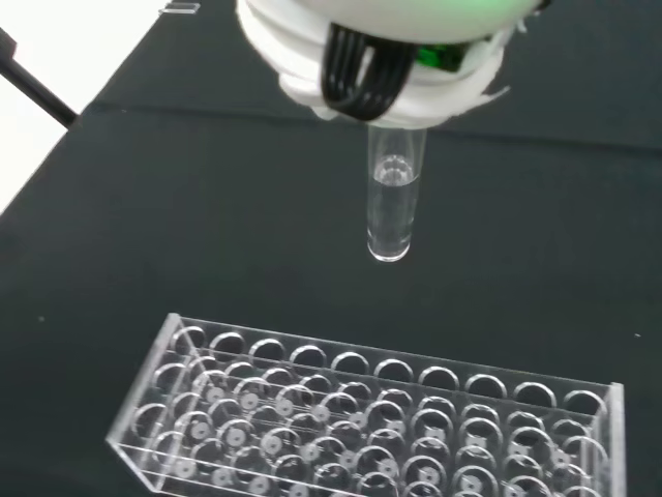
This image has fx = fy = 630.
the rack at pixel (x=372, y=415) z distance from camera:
15.4 in
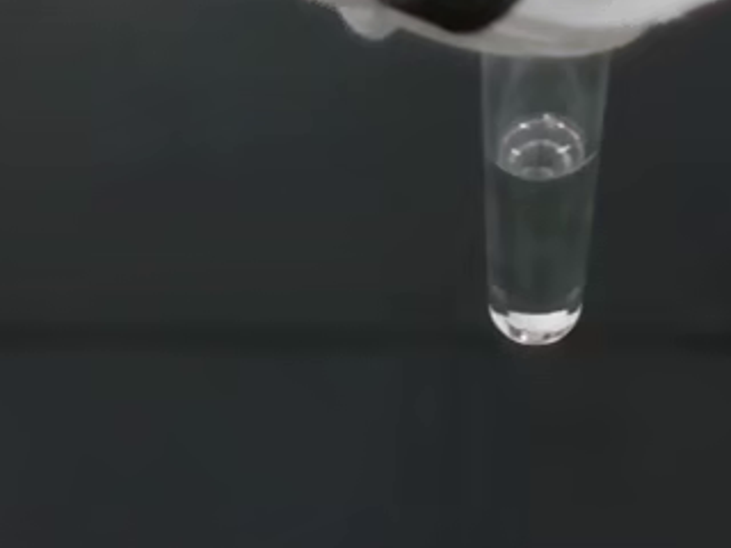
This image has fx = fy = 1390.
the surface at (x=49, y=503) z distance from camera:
21.1 in
